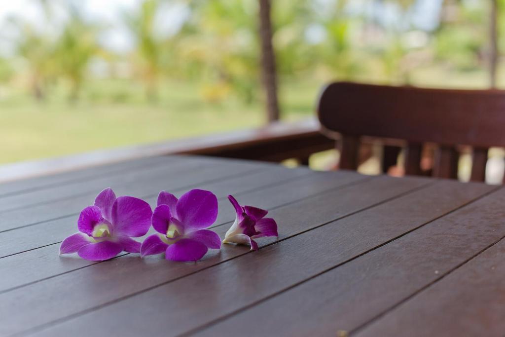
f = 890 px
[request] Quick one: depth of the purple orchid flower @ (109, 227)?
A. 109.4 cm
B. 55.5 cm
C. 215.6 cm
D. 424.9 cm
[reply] B
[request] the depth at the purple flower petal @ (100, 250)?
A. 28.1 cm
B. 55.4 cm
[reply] B
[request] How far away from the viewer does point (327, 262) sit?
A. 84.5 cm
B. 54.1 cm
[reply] B
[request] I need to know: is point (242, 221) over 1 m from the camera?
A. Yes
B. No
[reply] B
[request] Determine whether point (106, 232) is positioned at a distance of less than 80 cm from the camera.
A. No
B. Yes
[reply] B
